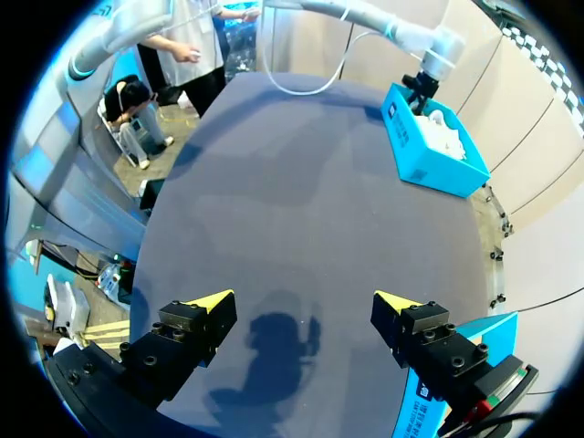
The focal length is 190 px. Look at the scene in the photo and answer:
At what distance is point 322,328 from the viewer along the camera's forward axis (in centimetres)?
32.1

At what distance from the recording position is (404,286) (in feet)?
1.203

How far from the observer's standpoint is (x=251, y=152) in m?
0.467

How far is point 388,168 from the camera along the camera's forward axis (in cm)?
49.4

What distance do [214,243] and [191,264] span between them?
0.228ft

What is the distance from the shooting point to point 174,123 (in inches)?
61.84

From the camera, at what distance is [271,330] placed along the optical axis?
1.021ft

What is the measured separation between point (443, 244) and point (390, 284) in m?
0.209

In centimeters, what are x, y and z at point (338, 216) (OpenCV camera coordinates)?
(7.4, -1.7, 41.6)

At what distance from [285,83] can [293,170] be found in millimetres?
500

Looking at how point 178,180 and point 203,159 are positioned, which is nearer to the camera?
point 178,180

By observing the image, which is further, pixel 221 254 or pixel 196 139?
pixel 196 139

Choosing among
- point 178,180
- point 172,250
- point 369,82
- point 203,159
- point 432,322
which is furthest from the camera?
point 369,82

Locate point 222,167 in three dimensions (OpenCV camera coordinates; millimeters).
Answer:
(-210, -144, 441)

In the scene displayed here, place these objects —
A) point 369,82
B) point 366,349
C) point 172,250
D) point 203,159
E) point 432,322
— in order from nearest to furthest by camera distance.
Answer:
1. point 432,322
2. point 366,349
3. point 172,250
4. point 203,159
5. point 369,82

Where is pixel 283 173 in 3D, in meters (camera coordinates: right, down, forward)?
(-0.052, -0.121, 0.448)

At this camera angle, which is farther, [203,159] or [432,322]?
[203,159]

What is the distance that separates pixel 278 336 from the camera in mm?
309

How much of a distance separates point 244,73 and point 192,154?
586 mm

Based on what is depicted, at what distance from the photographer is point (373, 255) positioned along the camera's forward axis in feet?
1.274

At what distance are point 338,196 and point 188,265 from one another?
0.365 m

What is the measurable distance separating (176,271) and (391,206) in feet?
1.700

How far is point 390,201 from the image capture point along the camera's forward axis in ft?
1.472
